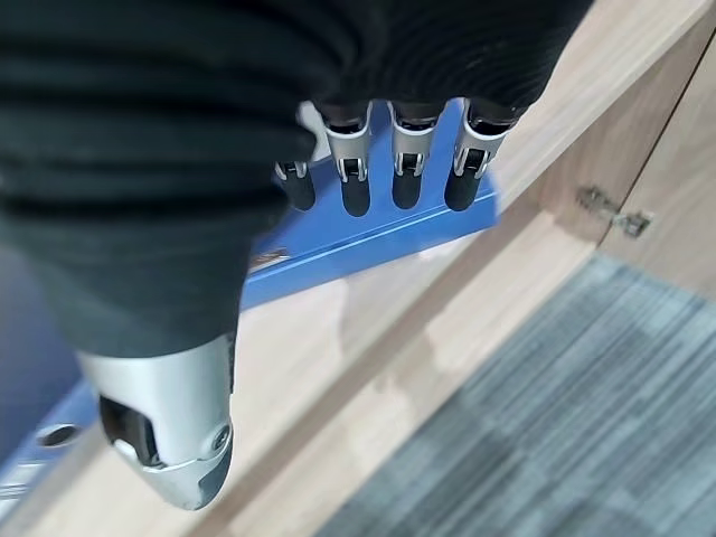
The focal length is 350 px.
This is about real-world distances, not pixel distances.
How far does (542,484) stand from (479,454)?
93 mm

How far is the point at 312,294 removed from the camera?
26.7cm

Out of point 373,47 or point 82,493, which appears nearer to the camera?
point 373,47

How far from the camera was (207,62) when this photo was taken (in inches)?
1.82

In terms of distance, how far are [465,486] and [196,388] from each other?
0.621m

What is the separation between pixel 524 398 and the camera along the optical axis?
0.572 meters

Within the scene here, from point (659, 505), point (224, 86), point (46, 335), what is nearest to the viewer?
point (224, 86)

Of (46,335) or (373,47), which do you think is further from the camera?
(46,335)

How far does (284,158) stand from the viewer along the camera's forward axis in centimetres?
6.3

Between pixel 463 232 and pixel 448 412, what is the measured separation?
0.453 metres

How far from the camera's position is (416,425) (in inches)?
22.07

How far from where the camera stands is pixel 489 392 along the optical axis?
59.2 cm

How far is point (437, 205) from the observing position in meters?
0.228

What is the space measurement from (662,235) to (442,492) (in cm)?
49.4

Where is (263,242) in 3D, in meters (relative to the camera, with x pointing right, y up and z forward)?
(-0.058, 0.032, 0.269)

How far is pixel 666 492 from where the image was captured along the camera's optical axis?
0.482 meters

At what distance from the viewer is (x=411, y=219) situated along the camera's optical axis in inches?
9.09

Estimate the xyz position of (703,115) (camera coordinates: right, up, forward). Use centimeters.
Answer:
(33.5, 15.5, 31.7)

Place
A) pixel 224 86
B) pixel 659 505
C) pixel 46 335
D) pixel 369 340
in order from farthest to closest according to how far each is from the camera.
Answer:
pixel 659 505 → pixel 46 335 → pixel 369 340 → pixel 224 86

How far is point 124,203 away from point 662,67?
1.469ft

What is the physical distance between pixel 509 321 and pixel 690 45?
0.378 m

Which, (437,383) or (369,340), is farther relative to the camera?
(437,383)

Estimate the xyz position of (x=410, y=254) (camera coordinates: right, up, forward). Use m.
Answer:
(0.050, 0.021, 0.250)
